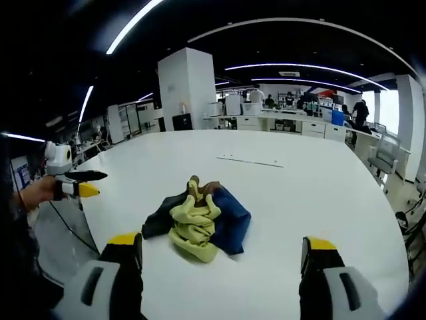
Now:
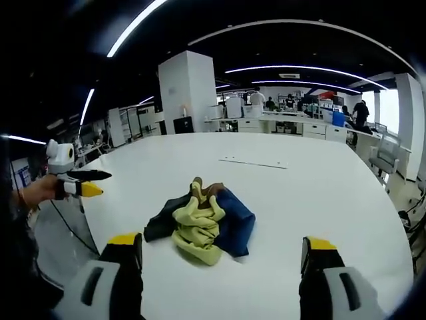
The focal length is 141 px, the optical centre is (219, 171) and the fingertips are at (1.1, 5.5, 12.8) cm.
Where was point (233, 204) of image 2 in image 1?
[229, 203]
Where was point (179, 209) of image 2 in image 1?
[176, 207]
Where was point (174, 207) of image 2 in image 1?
[171, 205]
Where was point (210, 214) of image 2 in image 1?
[206, 212]
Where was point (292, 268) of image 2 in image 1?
[292, 268]
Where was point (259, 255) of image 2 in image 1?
[255, 253]
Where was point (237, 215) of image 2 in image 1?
[233, 214]
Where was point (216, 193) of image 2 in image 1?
[212, 191]
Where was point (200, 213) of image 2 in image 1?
[196, 211]
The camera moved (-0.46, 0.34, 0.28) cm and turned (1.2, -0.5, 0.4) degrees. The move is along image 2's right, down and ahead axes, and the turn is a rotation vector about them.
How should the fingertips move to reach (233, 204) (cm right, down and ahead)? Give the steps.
In image 1: (229, 203)
Lens distortion: small
Without the rotation = (229, 203) rotated by (-1.2, 0.5, -0.4) degrees = (231, 206)
Disparity in x = 231 - 233 = -2 px, too small to triangulate
Depth ~ 26.6 cm
Right of the camera ~ 2.9 cm
Down from the camera ~ 6.4 cm
Offset = (right, down, depth) - fingertips = (2.9, 6.4, 26.6) - (1.1, 5.5, 12.8) = (1.8, 0.9, 13.8) cm
Between the fingers? no
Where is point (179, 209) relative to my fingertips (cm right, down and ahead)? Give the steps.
In image 1: (176, 207)
Lens distortion: small
Without the rotation = (176, 207) rotated by (-1.2, 0.5, -0.4) degrees = (177, 210)
Disparity in x = 177 - 179 = -2 px, too small to triangulate
Depth ~ 24.9 cm
Right of the camera ~ -7.4 cm
Down from the camera ~ 7.1 cm
Offset = (right, down, depth) - fingertips = (-7.4, 7.1, 24.9) - (1.1, 5.5, 12.8) = (-8.5, 1.6, 12.1) cm
Between the fingers? no
